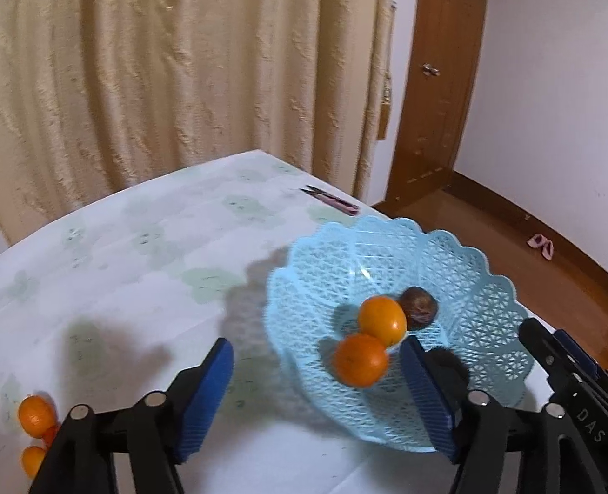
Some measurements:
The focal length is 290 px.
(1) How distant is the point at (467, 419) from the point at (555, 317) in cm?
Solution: approximately 190 cm
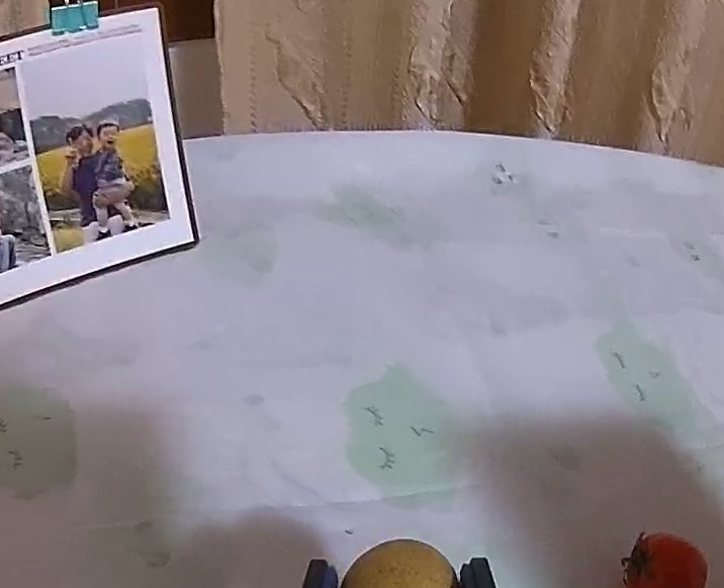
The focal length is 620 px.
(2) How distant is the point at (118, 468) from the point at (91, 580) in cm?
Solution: approximately 5 cm
